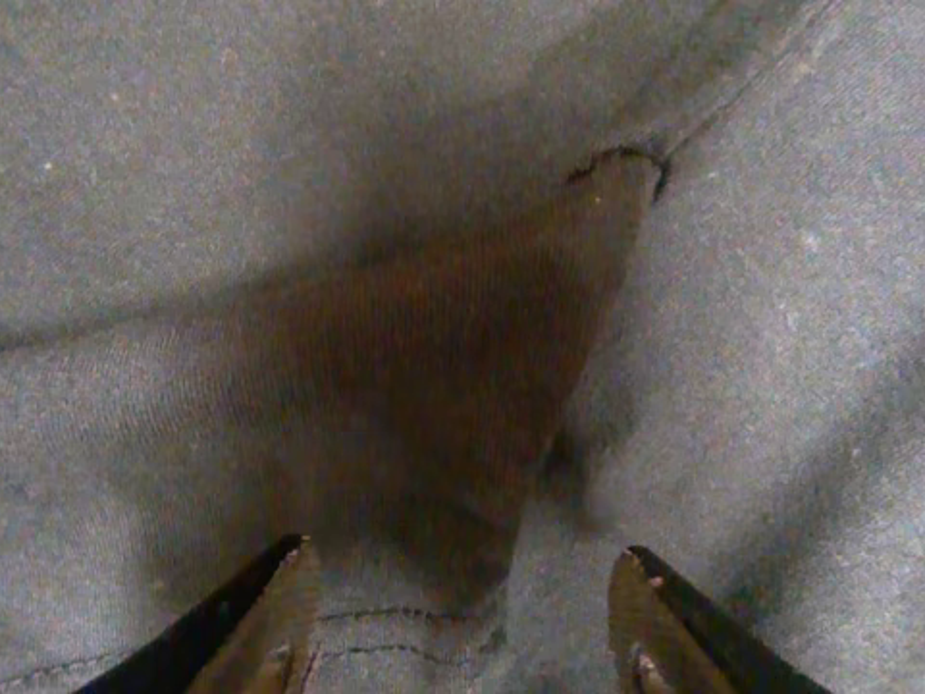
From the wrist camera, does the fabric seen at [133, 160] show up left or right of the gripper? Answer: left
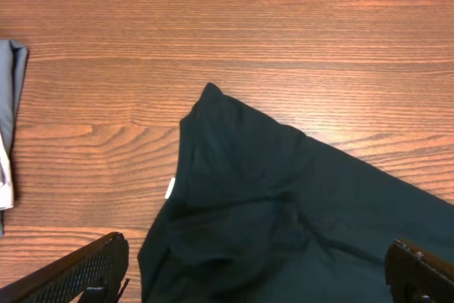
From the wrist camera, does the dark fabric seen at [283, 217] show up left or right of the gripper? Answer: right
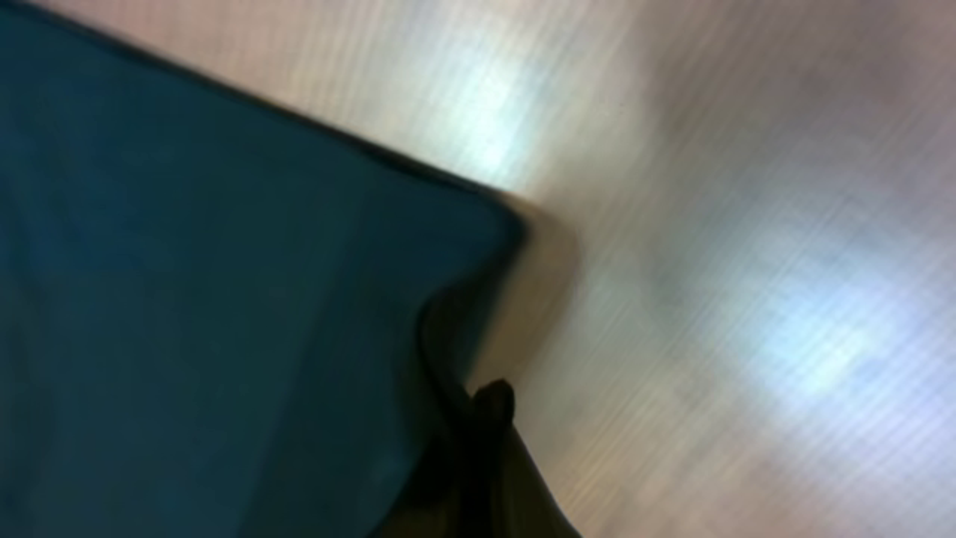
From the wrist camera, does the dark fabric seen at [233, 251] show up left or right of the gripper? Answer: left
